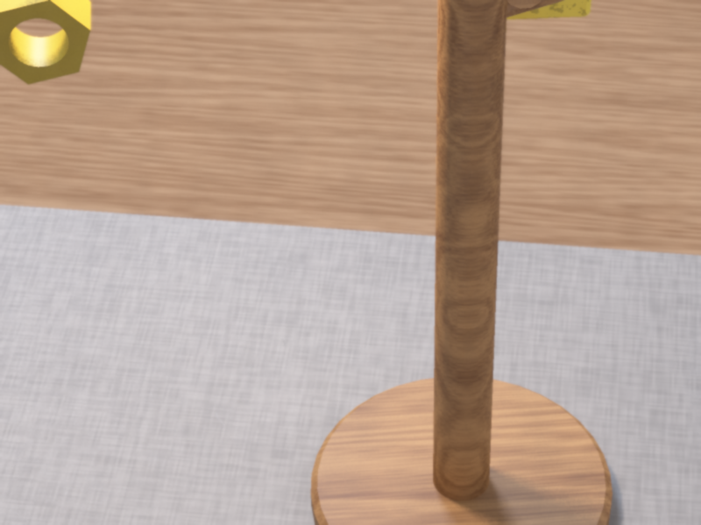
The z-distance from the camera to the spot at pixel (485,57) is 74.8 cm.
From where the picture was taken, the nut located at (46,51) is about 73.7 cm away.
The distance from the camera to the spot at pixel (125,19) is 253.7 cm.
The camera depth at the spot at pixel (467,458) is 89.1 cm.
The distance from the camera to the spot at pixel (493,269) is 82.5 cm.
Looking through the camera, the spot at pixel (478,34) is about 74.1 cm away.
The range from the camera to the spot at pixel (39,416) is 97.0 cm.
